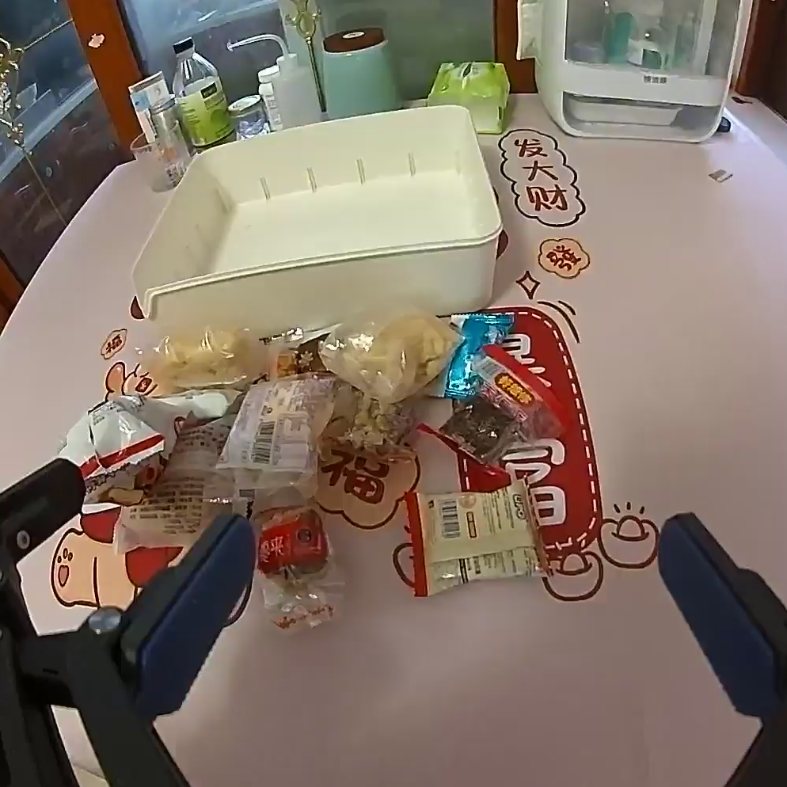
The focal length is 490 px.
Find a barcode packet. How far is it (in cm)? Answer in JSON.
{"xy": [465, 536], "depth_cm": 28.8}
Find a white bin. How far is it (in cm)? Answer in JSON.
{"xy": [316, 225], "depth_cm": 49.4}
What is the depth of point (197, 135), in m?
0.597
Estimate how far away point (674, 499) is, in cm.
30.5
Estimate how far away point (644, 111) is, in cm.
54.5
